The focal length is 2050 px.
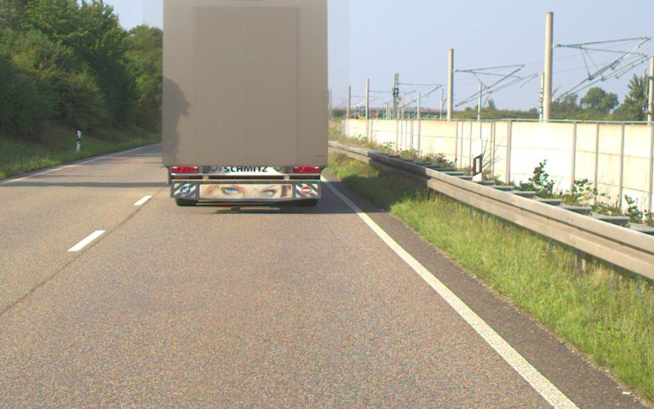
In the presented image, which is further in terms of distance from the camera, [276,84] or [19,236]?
[276,84]

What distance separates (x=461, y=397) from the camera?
10995 mm

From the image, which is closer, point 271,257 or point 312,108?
point 271,257

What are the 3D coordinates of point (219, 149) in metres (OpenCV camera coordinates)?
(-1.73, -0.87, 32.76)

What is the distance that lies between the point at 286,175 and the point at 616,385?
20026 millimetres

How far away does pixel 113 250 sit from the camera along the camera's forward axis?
74.6 ft

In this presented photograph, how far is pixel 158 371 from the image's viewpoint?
1207 centimetres

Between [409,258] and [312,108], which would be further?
[312,108]

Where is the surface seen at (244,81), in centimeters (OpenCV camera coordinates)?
(-124, -184, 3084)

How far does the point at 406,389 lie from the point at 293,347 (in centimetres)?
215

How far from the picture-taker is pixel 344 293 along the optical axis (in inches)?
688

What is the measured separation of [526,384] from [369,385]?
2.90ft

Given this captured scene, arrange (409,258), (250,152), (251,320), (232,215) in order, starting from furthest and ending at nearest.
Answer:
(250,152), (232,215), (409,258), (251,320)

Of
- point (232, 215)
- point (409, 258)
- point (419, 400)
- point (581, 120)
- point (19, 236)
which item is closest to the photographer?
point (419, 400)

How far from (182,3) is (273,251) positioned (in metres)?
9.02

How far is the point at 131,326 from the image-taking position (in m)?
14.7

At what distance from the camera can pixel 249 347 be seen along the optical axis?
13.5m

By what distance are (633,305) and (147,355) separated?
3.76 meters

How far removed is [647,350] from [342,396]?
2.32 m

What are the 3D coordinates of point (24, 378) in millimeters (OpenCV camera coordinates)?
(-1742, 994, 11803)

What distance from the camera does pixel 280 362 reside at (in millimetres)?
12660

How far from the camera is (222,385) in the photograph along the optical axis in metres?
11.5

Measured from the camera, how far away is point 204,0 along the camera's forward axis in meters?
30.8
